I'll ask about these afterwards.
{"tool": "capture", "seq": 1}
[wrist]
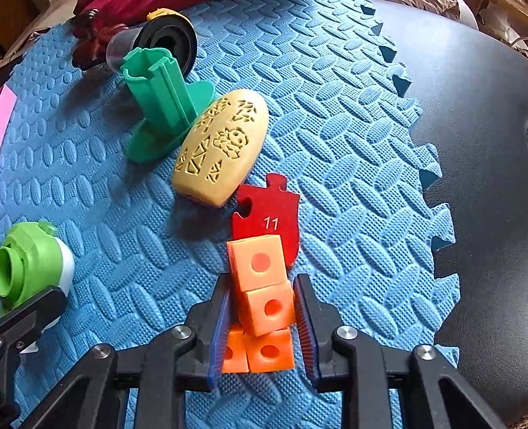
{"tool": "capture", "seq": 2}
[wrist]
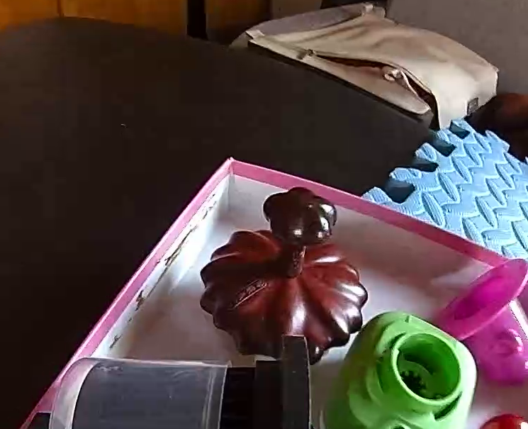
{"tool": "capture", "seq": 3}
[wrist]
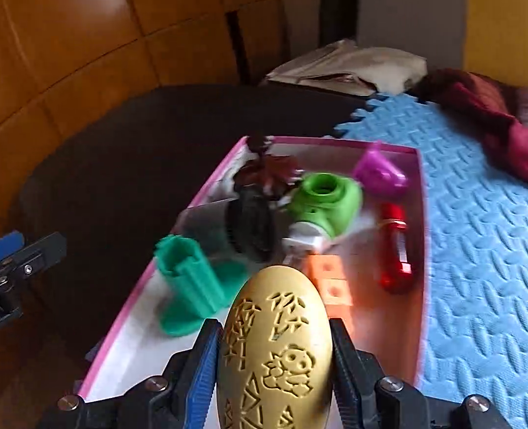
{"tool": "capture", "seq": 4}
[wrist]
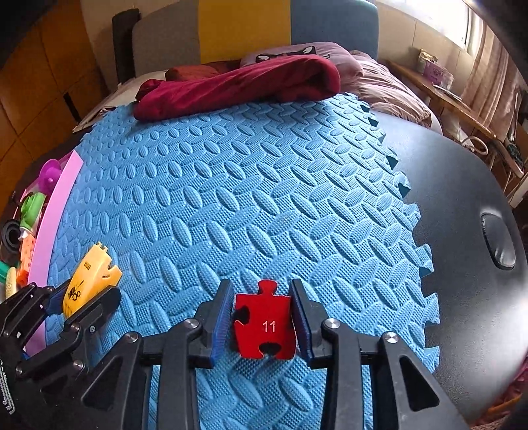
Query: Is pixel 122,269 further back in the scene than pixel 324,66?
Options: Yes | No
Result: No
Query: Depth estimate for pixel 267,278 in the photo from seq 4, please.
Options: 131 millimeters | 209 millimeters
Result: 131 millimeters
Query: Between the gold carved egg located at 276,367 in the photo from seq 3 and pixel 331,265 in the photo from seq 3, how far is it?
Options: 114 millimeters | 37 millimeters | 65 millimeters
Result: 114 millimeters
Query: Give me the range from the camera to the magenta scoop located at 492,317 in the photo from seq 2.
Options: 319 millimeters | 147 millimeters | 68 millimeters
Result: 147 millimeters
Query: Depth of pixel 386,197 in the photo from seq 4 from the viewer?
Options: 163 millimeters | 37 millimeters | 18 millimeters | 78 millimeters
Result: 163 millimeters
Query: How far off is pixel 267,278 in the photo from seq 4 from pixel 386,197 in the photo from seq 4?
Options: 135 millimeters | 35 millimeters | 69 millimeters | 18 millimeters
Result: 135 millimeters
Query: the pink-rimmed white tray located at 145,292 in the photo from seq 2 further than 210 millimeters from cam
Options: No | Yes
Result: No
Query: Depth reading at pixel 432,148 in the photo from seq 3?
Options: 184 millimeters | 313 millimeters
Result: 313 millimeters
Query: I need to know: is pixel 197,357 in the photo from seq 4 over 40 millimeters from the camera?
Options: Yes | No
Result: Yes
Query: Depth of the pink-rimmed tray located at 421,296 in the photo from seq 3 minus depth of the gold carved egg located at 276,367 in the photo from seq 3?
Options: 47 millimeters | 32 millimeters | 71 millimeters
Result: 71 millimeters
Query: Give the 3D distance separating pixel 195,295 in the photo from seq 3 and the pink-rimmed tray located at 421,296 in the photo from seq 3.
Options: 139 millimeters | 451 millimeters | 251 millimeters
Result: 139 millimeters
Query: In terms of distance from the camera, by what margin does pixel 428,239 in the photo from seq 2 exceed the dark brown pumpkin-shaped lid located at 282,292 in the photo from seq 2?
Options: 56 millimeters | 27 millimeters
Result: 56 millimeters
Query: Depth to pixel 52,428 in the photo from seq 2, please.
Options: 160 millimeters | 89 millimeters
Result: 89 millimeters
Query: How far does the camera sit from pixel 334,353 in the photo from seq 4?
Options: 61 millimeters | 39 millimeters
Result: 61 millimeters
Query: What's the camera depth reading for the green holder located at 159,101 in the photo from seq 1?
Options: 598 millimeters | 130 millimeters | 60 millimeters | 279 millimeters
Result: 130 millimeters
